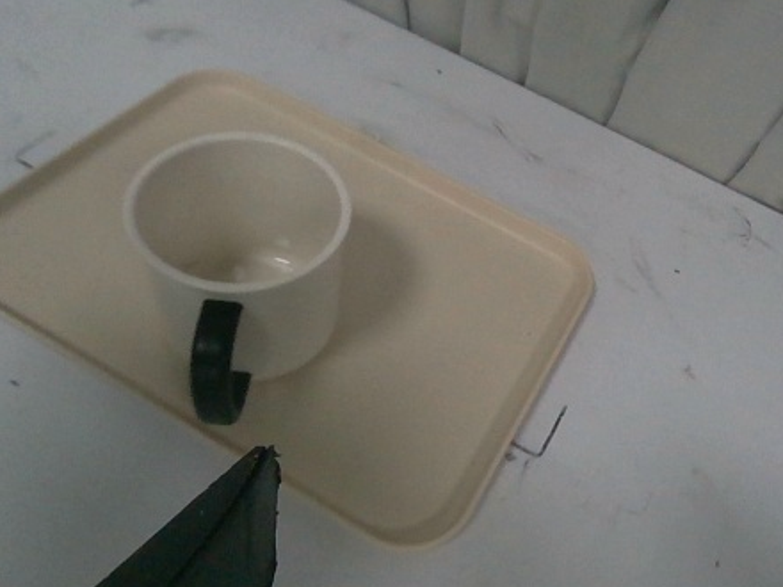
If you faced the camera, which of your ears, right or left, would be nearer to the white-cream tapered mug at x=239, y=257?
Right.
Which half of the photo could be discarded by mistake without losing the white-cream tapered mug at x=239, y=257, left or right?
Right.
